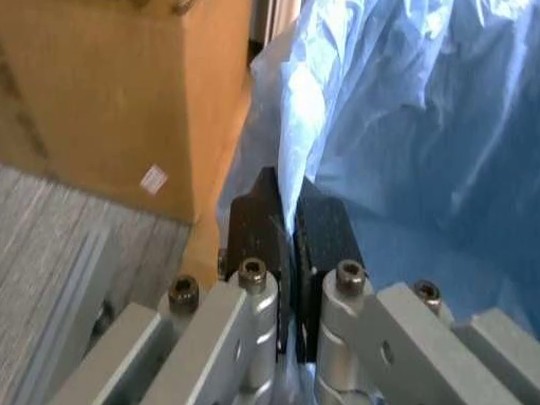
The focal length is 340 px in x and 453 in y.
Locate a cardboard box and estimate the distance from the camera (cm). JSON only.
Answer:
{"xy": [76, 59], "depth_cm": 44.0}

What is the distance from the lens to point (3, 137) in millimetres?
575

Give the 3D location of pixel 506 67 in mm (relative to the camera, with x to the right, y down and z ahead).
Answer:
(118, -51, 173)

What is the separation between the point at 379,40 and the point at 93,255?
436mm

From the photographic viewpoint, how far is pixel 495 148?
0.20m

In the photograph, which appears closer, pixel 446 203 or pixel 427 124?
pixel 427 124

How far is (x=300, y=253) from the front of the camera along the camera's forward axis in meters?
0.10

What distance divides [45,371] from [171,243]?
22.4 cm

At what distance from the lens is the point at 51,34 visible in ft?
1.38

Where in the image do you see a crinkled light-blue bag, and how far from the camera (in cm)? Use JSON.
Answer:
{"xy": [426, 91], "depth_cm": 18.8}

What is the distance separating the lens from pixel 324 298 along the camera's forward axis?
88 mm

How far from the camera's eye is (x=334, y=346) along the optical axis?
0.09m

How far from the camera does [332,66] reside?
123 mm

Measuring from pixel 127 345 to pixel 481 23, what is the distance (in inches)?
7.11

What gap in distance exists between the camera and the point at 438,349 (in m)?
0.07

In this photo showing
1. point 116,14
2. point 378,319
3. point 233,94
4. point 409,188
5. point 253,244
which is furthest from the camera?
point 233,94

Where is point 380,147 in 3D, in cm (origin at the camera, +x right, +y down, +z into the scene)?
(6.8, -2.5, 21.2)

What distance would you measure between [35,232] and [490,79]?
64.3 cm

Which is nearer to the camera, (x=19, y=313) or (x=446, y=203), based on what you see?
(x=446, y=203)
